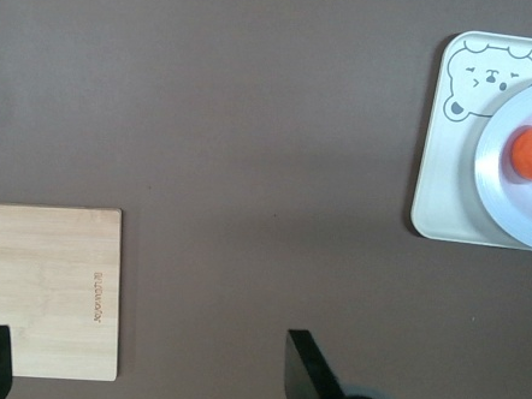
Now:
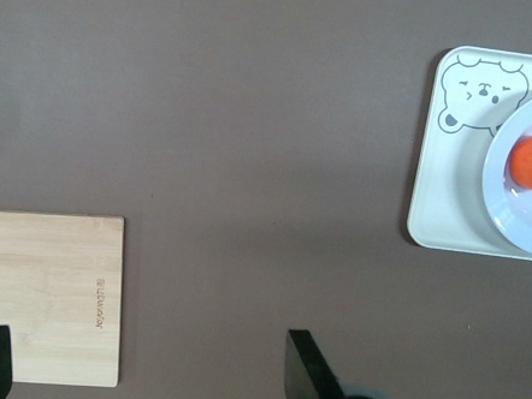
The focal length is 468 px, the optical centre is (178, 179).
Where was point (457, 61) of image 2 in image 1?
[464, 47]
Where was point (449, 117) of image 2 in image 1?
[455, 104]
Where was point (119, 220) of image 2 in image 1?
[117, 212]
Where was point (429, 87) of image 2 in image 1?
[434, 73]
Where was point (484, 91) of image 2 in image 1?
[491, 78]
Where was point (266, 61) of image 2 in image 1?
[266, 48]
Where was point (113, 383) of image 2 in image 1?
[112, 377]
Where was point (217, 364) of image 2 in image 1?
[217, 358]
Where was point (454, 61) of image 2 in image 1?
[461, 47]
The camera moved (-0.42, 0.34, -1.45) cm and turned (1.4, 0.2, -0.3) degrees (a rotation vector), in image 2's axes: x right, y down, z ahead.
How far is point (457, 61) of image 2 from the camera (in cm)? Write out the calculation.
Match in image 1: (464, 47)
Lens distortion: small
With the camera's turn undone = (464, 47) rotated by (-1.4, -0.2, 0.3) degrees = (461, 61)
Disparity in x = 461 - 457 = 4 px, too small to triangulate
Estimated depth: about 59.9 cm
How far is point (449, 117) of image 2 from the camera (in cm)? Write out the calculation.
Match in image 1: (455, 104)
Lens distortion: small
With the camera's turn undone = (455, 104) rotated by (-1.4, -0.2, 0.3) degrees = (452, 117)
Disparity in x = 452 - 449 = 3 px, too small to triangulate
Estimated depth: about 60.7 cm
